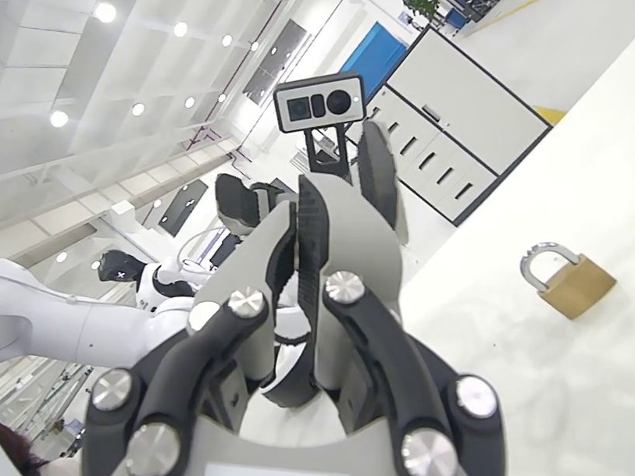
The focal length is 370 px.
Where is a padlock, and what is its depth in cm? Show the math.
Pixel: (580, 282)
Endpoints: (546, 301), (580, 254)
Size in pixels = sqrt((580 - 546)^2 + (301 - 254)^2) = 58 px
Actual size: about 4.1 cm
Distance = focal length * actual size / size in pixels = 370 * 4.1 / 58 = 26.2 cm
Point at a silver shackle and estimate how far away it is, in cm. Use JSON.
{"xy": [535, 251], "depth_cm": 27.3}
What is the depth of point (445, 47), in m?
1.797
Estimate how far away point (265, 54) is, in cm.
633.5
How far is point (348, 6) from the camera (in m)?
6.039
